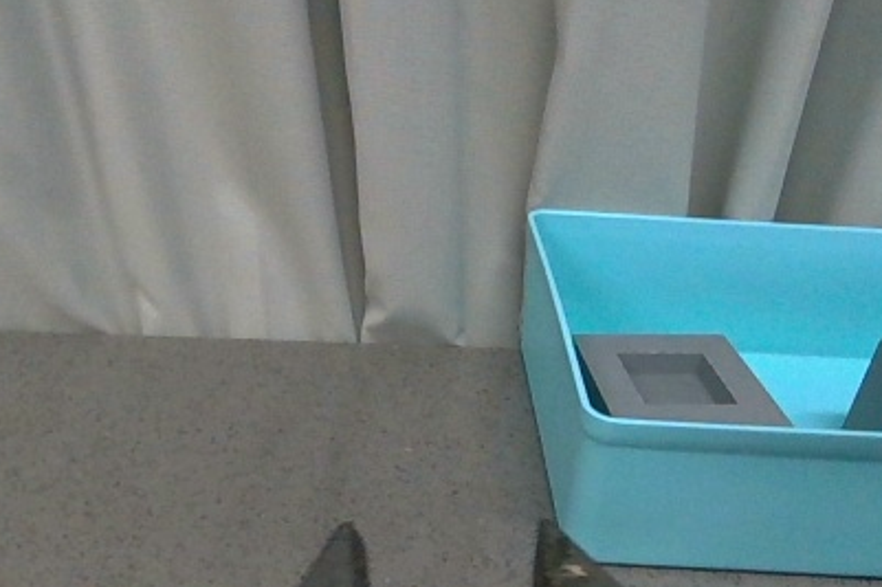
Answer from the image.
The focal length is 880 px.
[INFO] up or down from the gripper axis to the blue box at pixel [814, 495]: down
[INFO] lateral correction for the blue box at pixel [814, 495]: right
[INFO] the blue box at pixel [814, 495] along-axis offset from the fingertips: 0.27m
